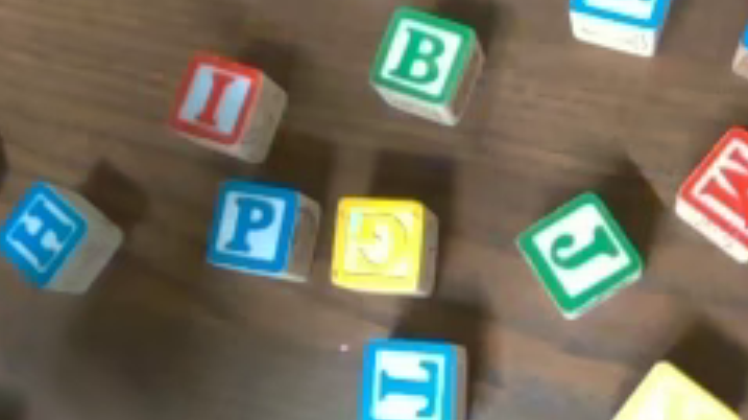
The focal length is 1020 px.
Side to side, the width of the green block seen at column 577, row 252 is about 3.0 centimeters.
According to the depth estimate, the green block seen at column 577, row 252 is 32.6 centimeters from the camera.
